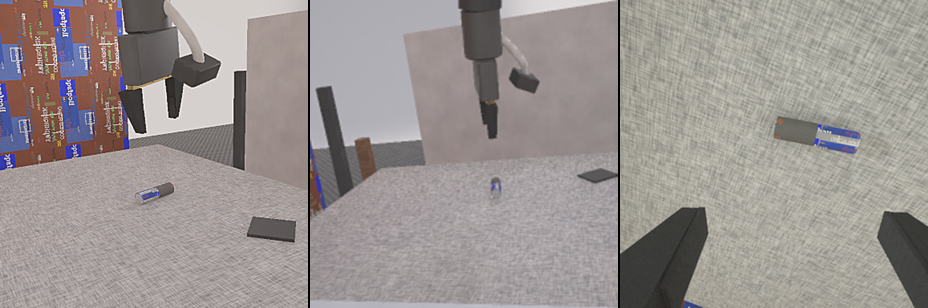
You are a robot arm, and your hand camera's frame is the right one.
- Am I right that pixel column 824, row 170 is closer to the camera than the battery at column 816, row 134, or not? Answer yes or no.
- no
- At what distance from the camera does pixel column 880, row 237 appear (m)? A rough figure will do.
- approx. 0.09 metres
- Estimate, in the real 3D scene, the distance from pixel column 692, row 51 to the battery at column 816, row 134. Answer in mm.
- approx. 115 millimetres
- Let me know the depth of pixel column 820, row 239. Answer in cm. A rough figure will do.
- approx. 24 centimetres
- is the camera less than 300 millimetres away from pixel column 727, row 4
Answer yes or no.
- yes
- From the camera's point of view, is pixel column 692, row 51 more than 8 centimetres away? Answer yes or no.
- yes
